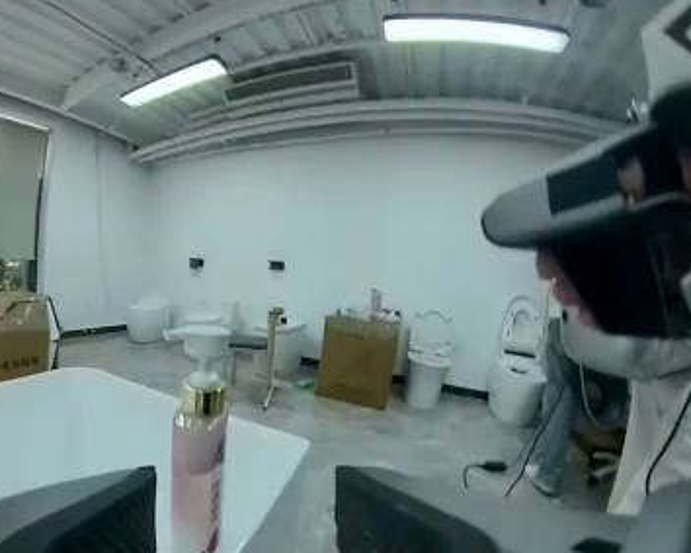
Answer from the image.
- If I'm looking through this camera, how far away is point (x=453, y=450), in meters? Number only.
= 1.78
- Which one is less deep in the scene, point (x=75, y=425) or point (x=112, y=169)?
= point (x=75, y=425)
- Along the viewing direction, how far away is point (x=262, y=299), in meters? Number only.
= 3.39
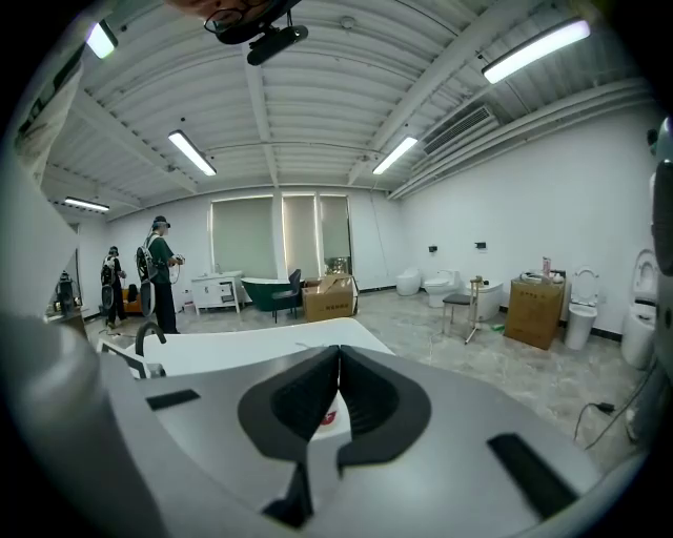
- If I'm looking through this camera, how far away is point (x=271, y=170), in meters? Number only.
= 2.70
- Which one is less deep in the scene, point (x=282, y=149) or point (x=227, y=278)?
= point (x=282, y=149)
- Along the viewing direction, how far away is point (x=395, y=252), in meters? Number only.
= 4.38
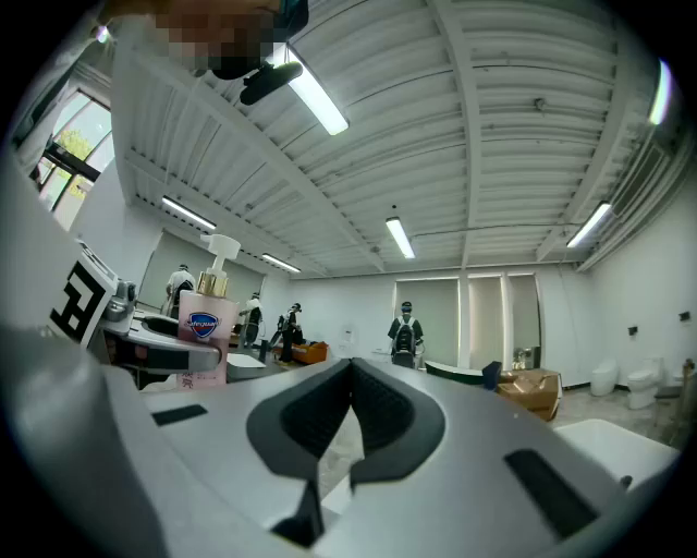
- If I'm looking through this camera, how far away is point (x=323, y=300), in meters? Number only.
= 5.24
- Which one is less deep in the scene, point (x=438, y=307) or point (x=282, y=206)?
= point (x=282, y=206)
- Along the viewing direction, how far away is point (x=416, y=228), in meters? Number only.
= 2.72
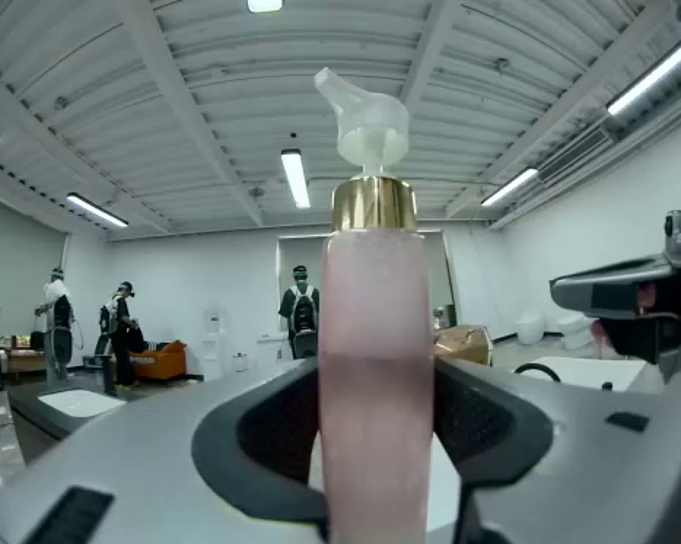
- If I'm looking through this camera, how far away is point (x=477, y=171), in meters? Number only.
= 2.81
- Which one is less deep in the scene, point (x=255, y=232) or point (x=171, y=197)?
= point (x=171, y=197)
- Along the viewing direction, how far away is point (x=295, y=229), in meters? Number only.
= 4.32
